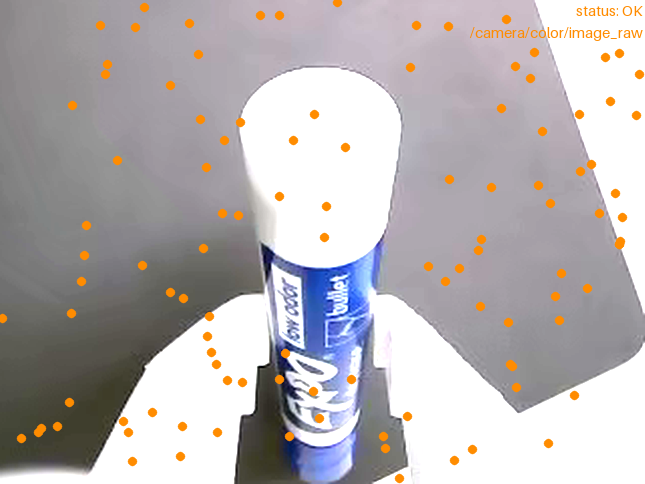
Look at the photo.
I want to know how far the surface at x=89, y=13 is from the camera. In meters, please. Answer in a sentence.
The surface at x=89, y=13 sits about 0.147 meters away.

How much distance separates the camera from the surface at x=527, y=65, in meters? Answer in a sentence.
It's 0.167 meters away.

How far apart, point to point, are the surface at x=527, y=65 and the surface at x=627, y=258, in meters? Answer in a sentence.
The distance is about 0.057 meters.

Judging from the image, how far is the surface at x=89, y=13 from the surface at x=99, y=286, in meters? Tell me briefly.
About 0.060 meters.

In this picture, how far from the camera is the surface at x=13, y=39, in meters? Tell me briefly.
About 0.146 meters.

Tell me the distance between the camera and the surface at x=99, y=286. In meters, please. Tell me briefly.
0.160 meters.

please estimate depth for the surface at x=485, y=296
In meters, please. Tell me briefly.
0.176 meters.

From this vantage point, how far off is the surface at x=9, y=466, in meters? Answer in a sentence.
Its depth is about 0.164 meters.

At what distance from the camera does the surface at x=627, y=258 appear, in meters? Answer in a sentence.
That's 0.182 meters.

